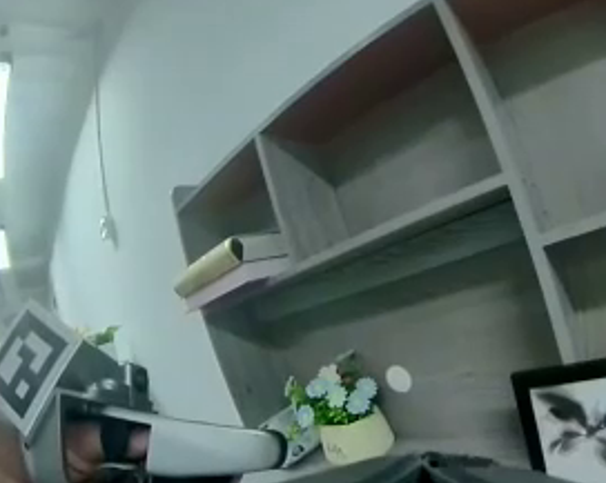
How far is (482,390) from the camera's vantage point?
41.4cm

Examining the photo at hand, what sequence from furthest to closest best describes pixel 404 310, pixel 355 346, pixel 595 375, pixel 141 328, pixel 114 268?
pixel 114 268 → pixel 141 328 → pixel 355 346 → pixel 404 310 → pixel 595 375

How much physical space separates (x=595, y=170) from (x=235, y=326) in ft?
2.344

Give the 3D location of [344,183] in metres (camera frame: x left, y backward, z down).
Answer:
(-0.068, -0.577, -0.100)

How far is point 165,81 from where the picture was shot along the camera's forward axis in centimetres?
109.3

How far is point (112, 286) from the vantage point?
5.648ft

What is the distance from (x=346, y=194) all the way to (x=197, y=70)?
653 millimetres

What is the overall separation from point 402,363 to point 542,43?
529 mm

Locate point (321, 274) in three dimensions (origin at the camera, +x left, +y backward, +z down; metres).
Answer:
(-0.033, -0.616, 0.060)

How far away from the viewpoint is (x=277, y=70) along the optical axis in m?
0.687

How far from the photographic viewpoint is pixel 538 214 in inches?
11.06

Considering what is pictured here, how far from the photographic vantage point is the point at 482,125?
15.54 inches

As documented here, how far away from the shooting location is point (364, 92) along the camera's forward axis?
46.7 centimetres

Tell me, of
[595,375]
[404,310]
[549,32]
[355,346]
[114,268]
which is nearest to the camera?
[595,375]

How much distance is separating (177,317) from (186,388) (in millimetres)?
276

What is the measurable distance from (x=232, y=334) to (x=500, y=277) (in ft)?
1.823

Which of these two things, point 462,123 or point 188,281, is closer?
point 462,123

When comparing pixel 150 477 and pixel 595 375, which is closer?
pixel 150 477

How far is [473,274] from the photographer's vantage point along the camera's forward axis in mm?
421

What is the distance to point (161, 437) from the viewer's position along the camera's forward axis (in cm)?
16.9

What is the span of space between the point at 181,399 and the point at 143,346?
0.352m

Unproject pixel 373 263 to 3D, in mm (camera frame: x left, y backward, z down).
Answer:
(-110, -529, 35)
